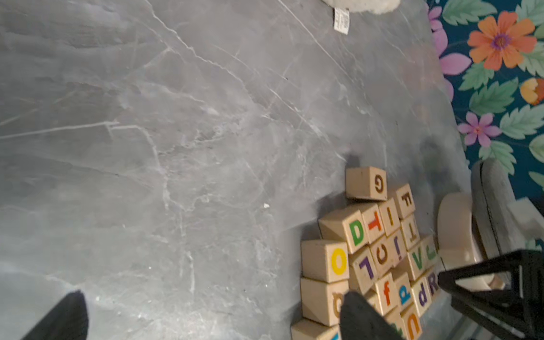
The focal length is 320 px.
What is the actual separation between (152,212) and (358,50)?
32.9 cm

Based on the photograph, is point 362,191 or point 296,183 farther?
point 362,191

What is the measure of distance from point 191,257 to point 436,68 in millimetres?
528

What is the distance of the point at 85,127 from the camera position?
0.624 feet

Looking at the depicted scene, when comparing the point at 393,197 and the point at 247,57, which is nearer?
the point at 247,57

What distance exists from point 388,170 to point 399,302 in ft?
0.472

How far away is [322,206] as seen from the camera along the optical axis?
1.119 feet

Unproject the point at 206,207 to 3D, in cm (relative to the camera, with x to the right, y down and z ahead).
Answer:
(-5.2, 2.6, 24.9)

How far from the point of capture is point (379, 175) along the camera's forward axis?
362 millimetres

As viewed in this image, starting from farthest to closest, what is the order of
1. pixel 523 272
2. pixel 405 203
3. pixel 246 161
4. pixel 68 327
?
pixel 405 203 > pixel 523 272 > pixel 246 161 > pixel 68 327

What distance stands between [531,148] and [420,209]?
0.275 metres

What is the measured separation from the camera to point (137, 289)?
0.209 metres

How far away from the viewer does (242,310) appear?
10.41 inches

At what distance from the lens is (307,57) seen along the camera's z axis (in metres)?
0.350

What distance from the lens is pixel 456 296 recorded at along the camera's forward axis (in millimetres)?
364

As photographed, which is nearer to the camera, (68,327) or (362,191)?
(68,327)

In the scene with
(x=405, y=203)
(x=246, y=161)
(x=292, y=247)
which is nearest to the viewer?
(x=246, y=161)

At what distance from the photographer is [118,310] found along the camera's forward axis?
0.200 metres

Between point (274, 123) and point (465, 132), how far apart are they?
492 millimetres

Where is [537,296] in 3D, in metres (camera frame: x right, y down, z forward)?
(0.212, 0.093, 0.319)

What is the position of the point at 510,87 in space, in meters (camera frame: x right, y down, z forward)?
(0.391, -0.135, 0.599)

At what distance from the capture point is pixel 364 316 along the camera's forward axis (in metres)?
0.095

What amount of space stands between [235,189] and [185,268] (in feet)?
0.231
